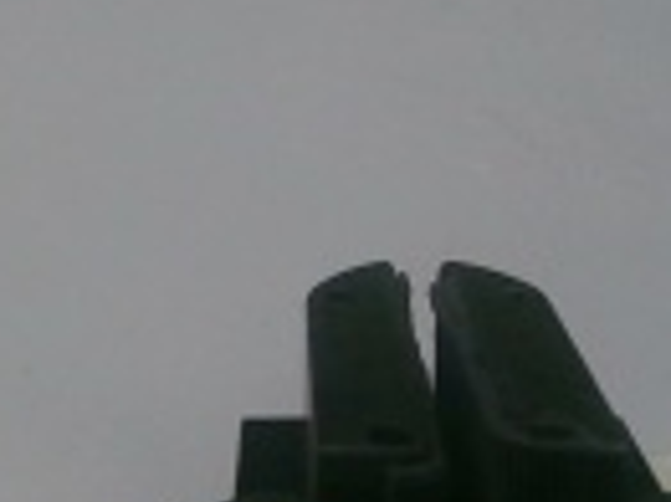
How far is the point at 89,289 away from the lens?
18.9 centimetres

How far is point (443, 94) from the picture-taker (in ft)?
0.743

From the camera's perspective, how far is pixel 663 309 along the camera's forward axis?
18.2 cm

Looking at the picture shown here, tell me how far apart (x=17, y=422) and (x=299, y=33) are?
4.42 inches

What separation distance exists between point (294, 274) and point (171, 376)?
2.9 centimetres

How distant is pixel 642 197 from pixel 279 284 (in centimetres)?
6.8

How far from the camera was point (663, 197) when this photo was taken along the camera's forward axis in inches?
7.96

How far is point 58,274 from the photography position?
7.54 inches

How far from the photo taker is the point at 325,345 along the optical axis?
89 mm

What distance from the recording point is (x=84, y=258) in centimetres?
19.4

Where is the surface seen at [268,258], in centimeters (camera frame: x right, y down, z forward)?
(-1.2, 0.1, 19.3)

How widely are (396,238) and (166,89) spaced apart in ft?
0.211

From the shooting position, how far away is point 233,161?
212 mm

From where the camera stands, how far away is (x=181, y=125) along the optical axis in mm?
221

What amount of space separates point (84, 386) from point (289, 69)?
3.52 inches

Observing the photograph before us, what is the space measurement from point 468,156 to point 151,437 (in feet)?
0.275

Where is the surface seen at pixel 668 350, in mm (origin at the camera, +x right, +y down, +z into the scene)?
(52, 16, 176)

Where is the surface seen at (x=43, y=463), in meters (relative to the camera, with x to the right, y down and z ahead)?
(-0.043, 0.032, 0.163)

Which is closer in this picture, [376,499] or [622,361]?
[376,499]
